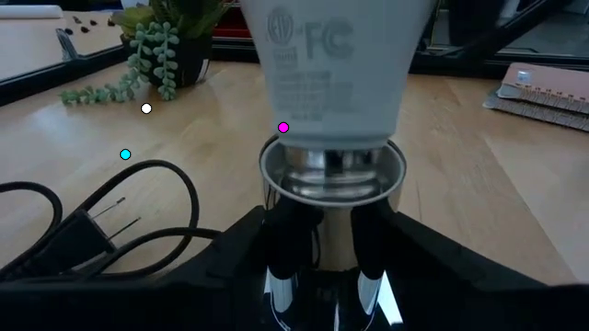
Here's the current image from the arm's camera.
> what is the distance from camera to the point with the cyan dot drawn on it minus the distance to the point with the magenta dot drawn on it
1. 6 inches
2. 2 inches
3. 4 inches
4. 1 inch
1
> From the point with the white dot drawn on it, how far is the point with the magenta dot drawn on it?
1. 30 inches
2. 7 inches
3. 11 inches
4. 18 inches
3
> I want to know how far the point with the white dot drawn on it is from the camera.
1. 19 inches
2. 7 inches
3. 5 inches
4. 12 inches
4
